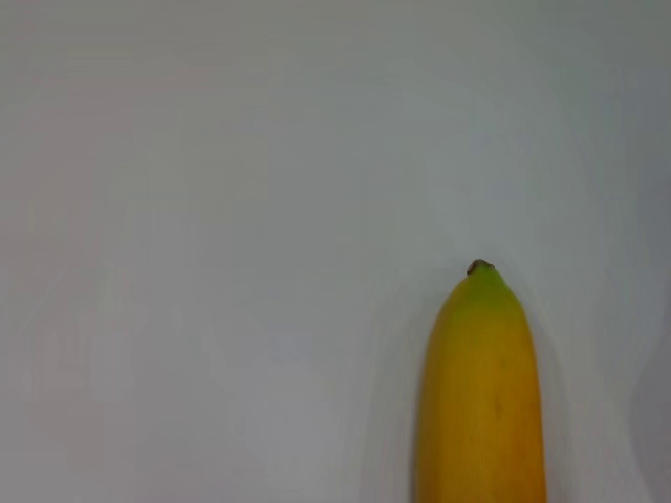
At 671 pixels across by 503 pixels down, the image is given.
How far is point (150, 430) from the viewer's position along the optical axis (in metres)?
0.213

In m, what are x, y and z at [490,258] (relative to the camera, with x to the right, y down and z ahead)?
(0.061, 0.002, 0.243)

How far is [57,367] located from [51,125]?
0.115 m

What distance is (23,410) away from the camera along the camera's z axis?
217 millimetres

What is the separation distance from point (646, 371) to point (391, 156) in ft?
0.411

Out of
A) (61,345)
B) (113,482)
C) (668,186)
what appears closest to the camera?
(113,482)

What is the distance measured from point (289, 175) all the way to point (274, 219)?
2.3 cm

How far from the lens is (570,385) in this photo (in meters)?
0.217

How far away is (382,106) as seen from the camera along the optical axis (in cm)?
28.3

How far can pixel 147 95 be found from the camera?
0.950 ft

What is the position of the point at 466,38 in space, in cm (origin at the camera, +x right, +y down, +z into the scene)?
(6.5, -10.2, 30.3)

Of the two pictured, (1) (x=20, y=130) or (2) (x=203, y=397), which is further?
(1) (x=20, y=130)

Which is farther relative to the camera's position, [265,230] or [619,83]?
[619,83]

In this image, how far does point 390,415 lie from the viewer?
0.698 feet

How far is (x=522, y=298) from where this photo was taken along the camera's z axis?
0.234 metres

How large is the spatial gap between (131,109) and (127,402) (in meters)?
0.135

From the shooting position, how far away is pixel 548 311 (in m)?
0.231

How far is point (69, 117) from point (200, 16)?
0.082m

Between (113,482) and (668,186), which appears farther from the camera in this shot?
(668,186)

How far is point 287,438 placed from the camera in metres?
0.210

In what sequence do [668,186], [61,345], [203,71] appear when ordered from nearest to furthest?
[61,345], [668,186], [203,71]

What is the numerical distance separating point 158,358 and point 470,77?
0.183 metres

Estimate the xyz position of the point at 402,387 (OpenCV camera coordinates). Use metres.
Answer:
(0.025, 0.045, 0.217)
